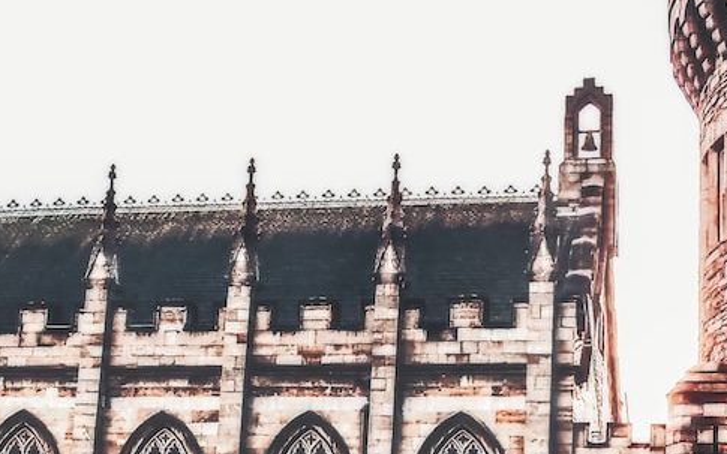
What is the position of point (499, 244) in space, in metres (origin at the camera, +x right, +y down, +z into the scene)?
(2.91, 0.38, 37.56)

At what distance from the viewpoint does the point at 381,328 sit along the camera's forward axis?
34.5m

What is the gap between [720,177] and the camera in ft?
107

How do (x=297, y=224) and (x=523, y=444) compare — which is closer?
(x=523, y=444)

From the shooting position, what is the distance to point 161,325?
3611cm

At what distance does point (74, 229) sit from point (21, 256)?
1384mm

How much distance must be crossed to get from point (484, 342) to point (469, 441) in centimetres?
193

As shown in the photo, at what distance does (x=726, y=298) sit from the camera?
1249 inches

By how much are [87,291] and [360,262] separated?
5754 mm

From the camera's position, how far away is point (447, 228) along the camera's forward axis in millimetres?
38397

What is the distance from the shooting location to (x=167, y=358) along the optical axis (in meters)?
35.8

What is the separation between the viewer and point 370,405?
112 feet

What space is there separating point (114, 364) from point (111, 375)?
0.23 meters

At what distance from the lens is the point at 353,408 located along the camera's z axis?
114 ft

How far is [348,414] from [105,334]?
5.38 metres

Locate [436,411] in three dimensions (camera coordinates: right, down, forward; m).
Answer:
(1.42, 3.57, 34.12)

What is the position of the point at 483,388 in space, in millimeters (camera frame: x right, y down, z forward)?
(2321, 3134, 34049)

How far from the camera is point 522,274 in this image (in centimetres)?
3647

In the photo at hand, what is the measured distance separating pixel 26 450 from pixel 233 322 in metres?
5.14
